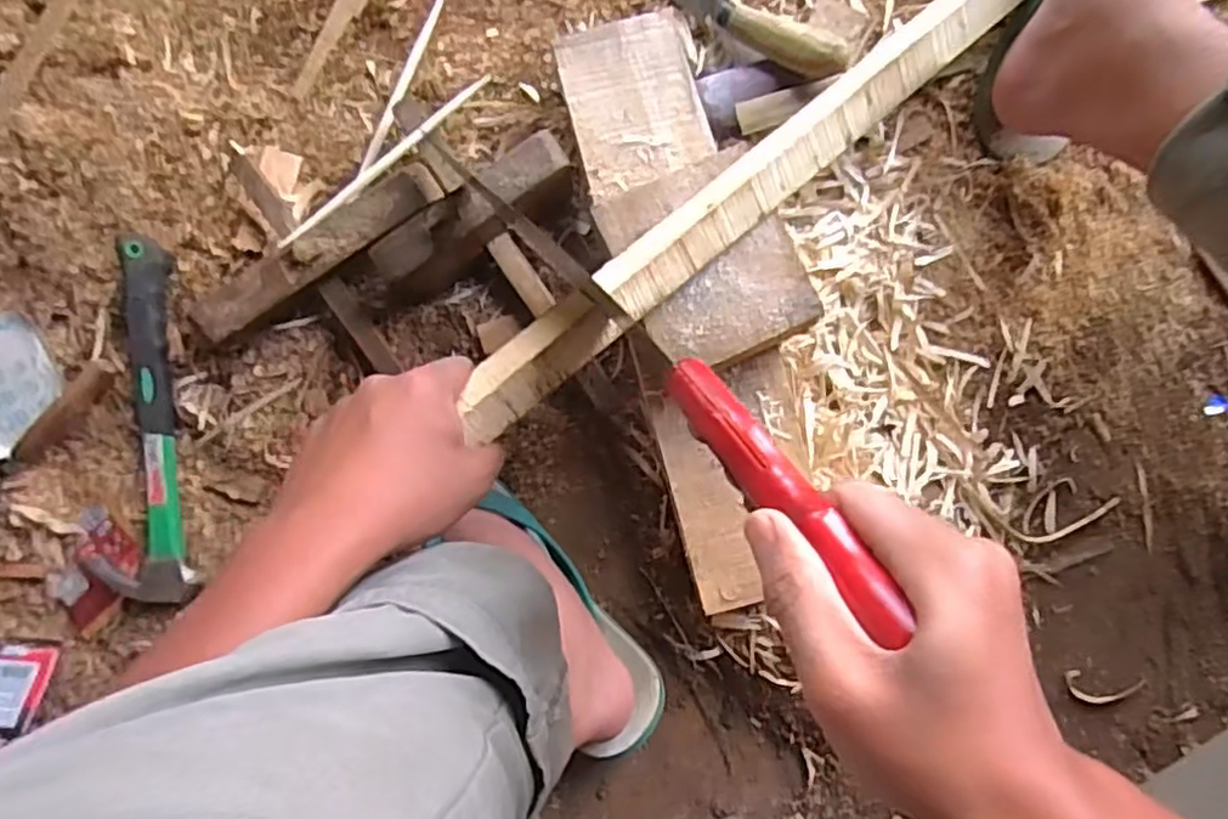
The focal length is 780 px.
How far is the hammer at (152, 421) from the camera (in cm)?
56.0
